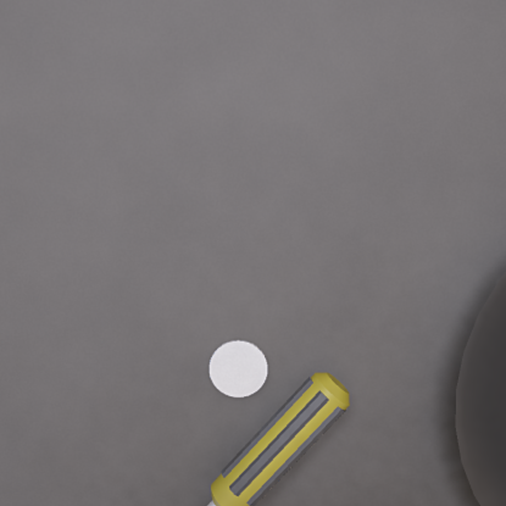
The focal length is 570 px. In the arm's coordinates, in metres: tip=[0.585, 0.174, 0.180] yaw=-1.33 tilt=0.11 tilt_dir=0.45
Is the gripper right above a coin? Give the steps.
Coin: pixel (238, 368)
Where the gripper would land: (251, 325)
Error right in the image ≈ -0.005 m
Error up in the image ≈ -0.016 m
Image right, in the arm's axes = (cos(yaw), sin(yaw)) = (cos(-1.33), sin(-1.33)) = (0.238, -0.971)
Image up, in the arm's axes = (-sin(yaw), cos(yaw)) = (0.971, 0.238)
Move = error right × image right + error up × image up = -0.005 × (0.238, -0.971) + (-0.016) × (0.971, 0.238) = (-0.017, 0.001) m
Target = tip + move = (0.585, 0.174) + (-0.017, 0.001) = (0.568, 0.175) m
Distance to move = √((-0.017)² + 0.001²) = 0.017 m
Lined up (within 0.02 m)? 0.017 < 0.02, so yes
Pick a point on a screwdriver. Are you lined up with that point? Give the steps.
Screwdriver: pixel (259, 466)
Where the gripper would land: (251, 325)
Error right in the image ≈ 0.001 m
Error up in the image ≈ -0.047 m
Image right, in the arm's axes = (cos(yaw), sin(yaw)) = (cos(-1.33), sin(-1.33)) = (0.238, -0.971)
Image up, in the arm's axes = (-sin(yaw), cos(yaw)) = (0.971, 0.238)
Move = error right × image right + error up × image up = 0.001 × (0.238, -0.971) + (-0.047) × (0.971, 0.238) = (-0.045, -0.012) m
Target = tip + move = (0.585, 0.174) + (-0.045, -0.012) = (0.540, 0.162) m
Distance to move = √((-0.045)² + (-0.012)²) = 0.047 m
Lined up (within 0.02 m)? 0.047 ≥ 0.02, so no
